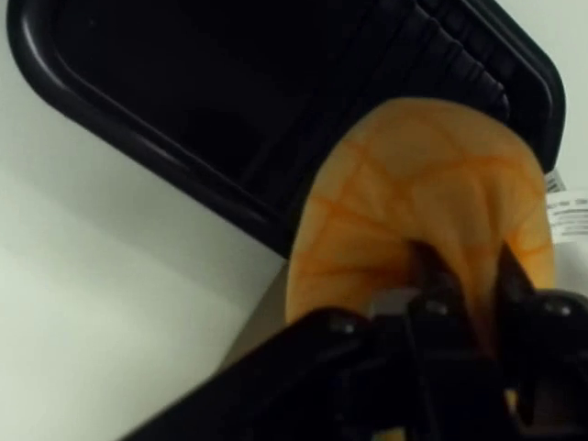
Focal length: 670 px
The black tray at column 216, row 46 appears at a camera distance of 28.9 centimetres.
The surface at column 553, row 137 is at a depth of 33.3 centimetres.
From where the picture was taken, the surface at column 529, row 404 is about 12.7 centimetres away.
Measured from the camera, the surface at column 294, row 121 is 30.8 centimetres away.
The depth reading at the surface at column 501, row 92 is 34.5 centimetres.
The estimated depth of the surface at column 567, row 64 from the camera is 36.2 centimetres.
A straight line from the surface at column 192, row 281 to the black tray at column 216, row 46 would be 10.4 centimetres long.
